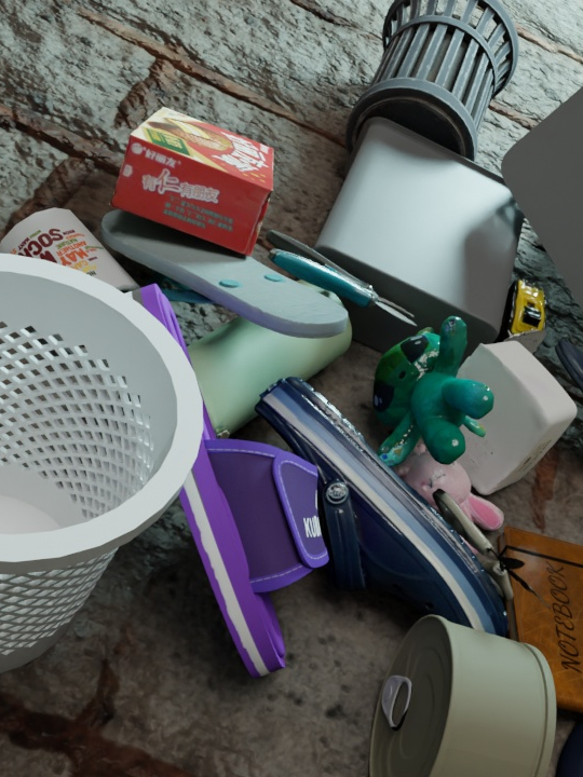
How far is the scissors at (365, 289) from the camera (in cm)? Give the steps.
Edges: (264, 243), (414, 318)
Actual size parallel to the image plane ~ 14.2 cm
Size in pixels = sqrt((414 - 264)**2 + (318 - 243)**2) = 168 px
Focal length ~ 990 px
Depth = focal length * actual size / size in pixels = 990 * 14.2 / 168 = 83.7 cm
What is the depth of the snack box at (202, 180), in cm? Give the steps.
Edges: (125, 152), (267, 204)
Actual size parallel to the image plane ~ 13.1 cm
Size in pixels = sqrt((267 - 125)**2 + (204 - 152)**2) = 151 px
Depth = focal length * actual size / size in pixels = 990 * 13.1 / 151 = 85.9 cm
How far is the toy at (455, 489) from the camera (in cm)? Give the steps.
Edges: (412, 450), (499, 529)
Actual size parallel to the image plane ~ 9.7 cm
Size in pixels = sqrt((499 - 412)**2 + (529 - 450)**2) = 118 px
Depth = focal length * actual size / size in pixels = 990 * 9.7 / 118 = 81.4 cm
